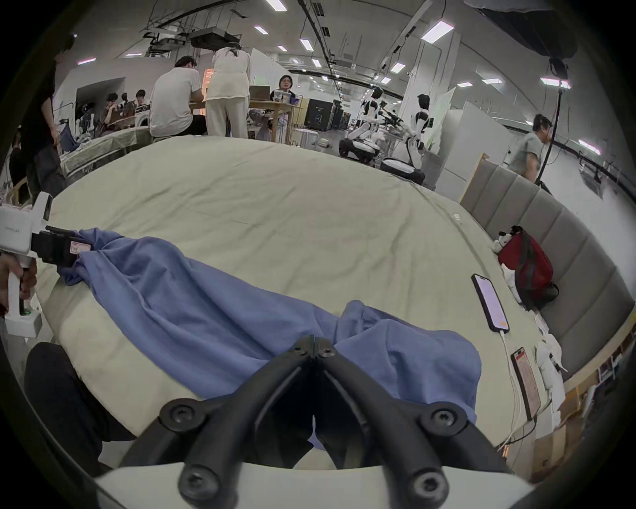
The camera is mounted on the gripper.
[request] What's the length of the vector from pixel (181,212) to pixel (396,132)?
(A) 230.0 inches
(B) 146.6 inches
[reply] B
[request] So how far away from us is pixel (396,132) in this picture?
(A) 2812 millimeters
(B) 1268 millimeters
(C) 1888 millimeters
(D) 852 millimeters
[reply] A
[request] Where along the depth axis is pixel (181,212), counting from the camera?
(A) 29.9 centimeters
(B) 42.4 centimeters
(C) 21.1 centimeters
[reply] A
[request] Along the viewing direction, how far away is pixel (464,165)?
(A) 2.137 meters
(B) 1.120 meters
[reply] A
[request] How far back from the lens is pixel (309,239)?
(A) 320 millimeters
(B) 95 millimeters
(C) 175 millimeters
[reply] A
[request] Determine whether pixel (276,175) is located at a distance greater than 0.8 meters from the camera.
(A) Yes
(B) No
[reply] B
